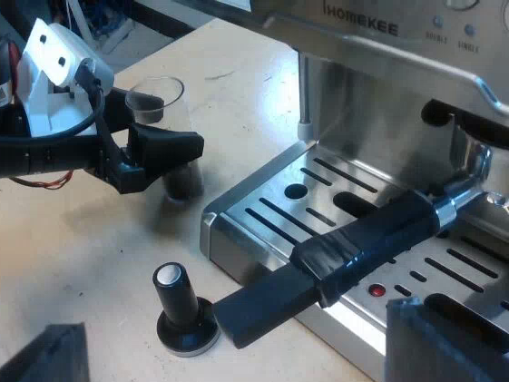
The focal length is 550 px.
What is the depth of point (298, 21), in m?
0.255
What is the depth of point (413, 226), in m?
0.266
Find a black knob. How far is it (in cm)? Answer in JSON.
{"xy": [187, 328], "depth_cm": 41.8}
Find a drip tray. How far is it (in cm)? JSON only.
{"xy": [308, 192], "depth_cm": 44.5}
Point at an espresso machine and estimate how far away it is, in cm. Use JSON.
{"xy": [350, 179], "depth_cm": 44.7}
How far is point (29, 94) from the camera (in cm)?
40.7
